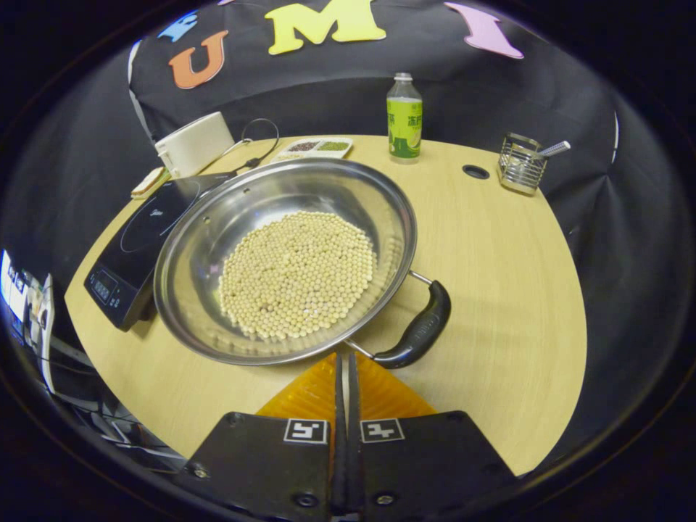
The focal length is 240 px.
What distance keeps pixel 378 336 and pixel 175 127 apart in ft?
3.75

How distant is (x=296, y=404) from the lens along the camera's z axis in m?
0.08

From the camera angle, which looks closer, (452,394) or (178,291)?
(452,394)

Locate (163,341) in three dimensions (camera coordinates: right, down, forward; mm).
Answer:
(-236, 115, 210)

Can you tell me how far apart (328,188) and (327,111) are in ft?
1.69

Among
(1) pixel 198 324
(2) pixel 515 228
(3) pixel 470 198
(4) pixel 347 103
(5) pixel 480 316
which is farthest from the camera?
(4) pixel 347 103

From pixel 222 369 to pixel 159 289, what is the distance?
0.374 ft

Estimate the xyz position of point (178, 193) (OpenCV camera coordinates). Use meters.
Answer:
(-0.329, -0.154, 0.348)

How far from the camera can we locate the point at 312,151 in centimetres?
44.9

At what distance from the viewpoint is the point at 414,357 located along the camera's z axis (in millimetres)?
138

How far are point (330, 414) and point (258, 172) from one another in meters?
0.30

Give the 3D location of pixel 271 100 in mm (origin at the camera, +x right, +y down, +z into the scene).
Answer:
(-239, -587, 544)

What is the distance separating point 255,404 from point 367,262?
198mm

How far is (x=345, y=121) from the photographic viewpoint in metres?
0.59

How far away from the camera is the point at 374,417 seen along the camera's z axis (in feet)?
0.25

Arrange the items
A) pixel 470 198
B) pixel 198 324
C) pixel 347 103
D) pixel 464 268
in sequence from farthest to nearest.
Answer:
pixel 347 103, pixel 470 198, pixel 464 268, pixel 198 324

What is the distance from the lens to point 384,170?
0.40m

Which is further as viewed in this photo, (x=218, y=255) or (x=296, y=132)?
(x=296, y=132)

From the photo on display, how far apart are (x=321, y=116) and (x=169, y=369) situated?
77.7 cm

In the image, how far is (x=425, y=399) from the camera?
0.16 m

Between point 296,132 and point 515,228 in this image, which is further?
point 296,132

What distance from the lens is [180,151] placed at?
41.9 cm

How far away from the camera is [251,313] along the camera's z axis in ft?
0.70
